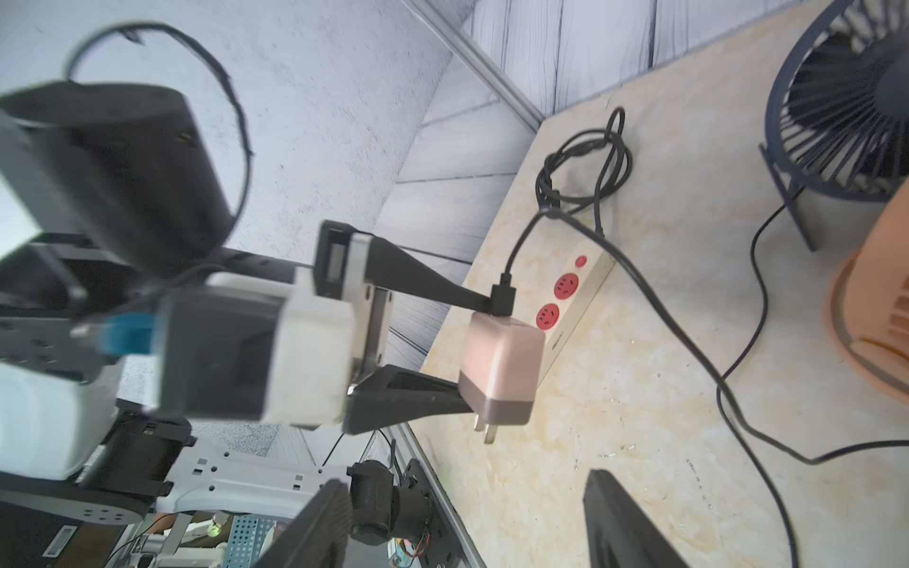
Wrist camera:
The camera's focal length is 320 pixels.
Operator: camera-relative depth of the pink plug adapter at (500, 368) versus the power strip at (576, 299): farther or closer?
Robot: closer
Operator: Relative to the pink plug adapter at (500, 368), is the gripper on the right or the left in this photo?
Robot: left
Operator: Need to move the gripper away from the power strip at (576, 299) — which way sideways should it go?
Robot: left
